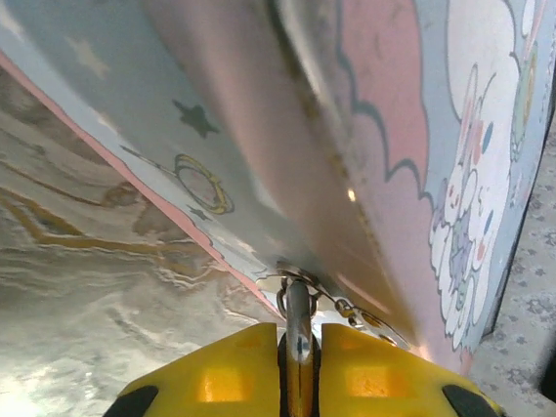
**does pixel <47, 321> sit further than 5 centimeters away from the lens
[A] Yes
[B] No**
A

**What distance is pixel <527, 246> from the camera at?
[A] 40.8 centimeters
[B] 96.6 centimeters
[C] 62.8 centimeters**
C

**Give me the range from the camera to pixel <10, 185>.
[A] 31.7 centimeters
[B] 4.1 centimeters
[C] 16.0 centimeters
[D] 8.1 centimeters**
D

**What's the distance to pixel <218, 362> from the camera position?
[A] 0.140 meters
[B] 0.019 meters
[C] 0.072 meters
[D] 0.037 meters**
C

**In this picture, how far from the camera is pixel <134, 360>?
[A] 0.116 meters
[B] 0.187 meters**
A

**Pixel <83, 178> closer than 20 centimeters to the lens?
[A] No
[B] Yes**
B

